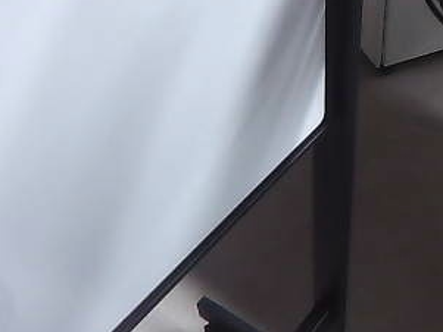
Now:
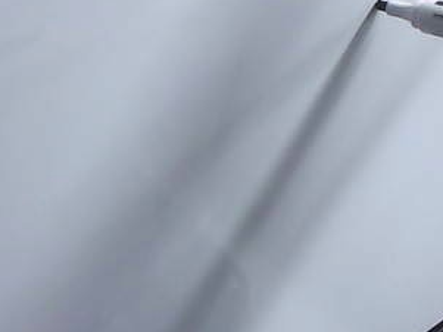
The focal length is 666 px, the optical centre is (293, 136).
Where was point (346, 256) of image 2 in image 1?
[10, 237]
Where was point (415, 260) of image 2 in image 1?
[108, 225]
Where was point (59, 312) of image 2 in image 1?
out of view
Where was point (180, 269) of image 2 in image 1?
out of view
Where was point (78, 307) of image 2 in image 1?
out of view
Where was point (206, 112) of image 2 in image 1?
out of view
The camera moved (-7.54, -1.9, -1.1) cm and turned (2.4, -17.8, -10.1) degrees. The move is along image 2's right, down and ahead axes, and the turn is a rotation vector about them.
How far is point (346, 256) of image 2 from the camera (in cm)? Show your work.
In image 1: (10, 237)
Lens distortion: small
Without the rotation = (10, 237) rotated by (-2.4, 17.8, 10.1) degrees = (216, 226)
Parallax in x = 216 - 346 = -130 px
Pixels from centre = 216 - 293 = -77 px
Depth = (focal length × move right - pixels from centre × move ahead) / parallax = (666 × (-7.54) - (-77) × (-1.1)) / (-130) = (-5021.64 - 84.7) / (-130) = -5106.34 / (-130) = 39.3 cm
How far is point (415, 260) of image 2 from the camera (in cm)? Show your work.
In image 1: (108, 225)
Lens distortion: small
Without the rotation = (108, 225) rotated by (-2.4, 17.8, 10.1) degrees = (303, 235)
Parallax in x = 303 - 415 = -112 px
Pixels from centre = 303 - 293 = 10 px
Depth = (focal length × move right - pixels from centre × move ahead) / parallax = (666 × (-7.54) - 10 × (-1.1)) / (-112) = (-5021.64 - (-11)) / (-112) = -5010.64 / (-112) = 44.7 cm
